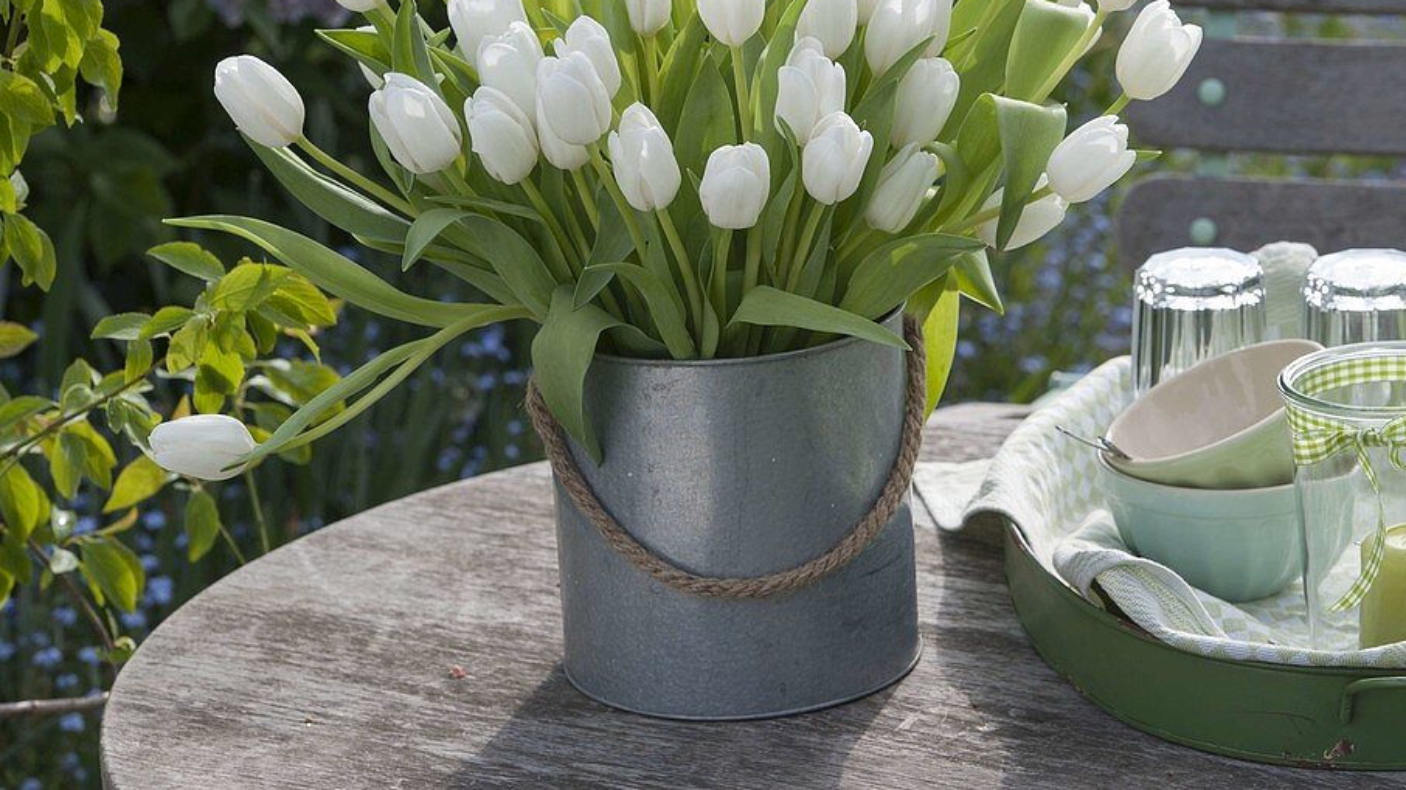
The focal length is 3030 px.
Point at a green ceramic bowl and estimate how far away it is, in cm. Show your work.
Position in the image: (1211, 533)
Edge pixels: (1108, 500), (1302, 562)
Span in the image = sqrt((1302 - 1108)**2 + (562 - 500)**2) = 204 px
Actual span ~ 11.1 cm
Distance = focal length * actual span / span in the image = 3030 * 11.1 / 204 = 164.9 cm
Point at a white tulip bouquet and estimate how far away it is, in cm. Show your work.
Position in the image: (702, 93)
Edge pixels: (182, 222), (1189, 25)
Span in the image = sqrt((1189 - 182)**2 + (222 - 25)**2) = 1026 px
Actual span ~ 51.9 cm
Distance = focal length * actual span / span in the image = 3030 * 51.9 / 1026 = 153.3 cm
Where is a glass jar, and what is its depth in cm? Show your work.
Position in the image: (1397, 488)
Edge pixels: (1394, 641), (1397, 342)
Span in the image = sqrt((1397 - 1394)**2 + (641 - 342)**2) = 299 px
Actual span ~ 15.4 cm
Distance = focal length * actual span / span in the image = 3030 * 15.4 / 299 = 156.1 cm
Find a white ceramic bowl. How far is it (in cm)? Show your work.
Position in the image: (1214, 422)
Edge pixels: (1115, 464), (1319, 346)
Span in the image = sqrt((1319 - 1115)**2 + (464 - 346)**2) = 236 px
Actual span ~ 13.2 cm
Distance = focal length * actual span / span in the image = 3030 * 13.2 / 236 = 169.5 cm
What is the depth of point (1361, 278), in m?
1.707
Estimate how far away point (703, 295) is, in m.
1.534
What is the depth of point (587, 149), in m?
1.487
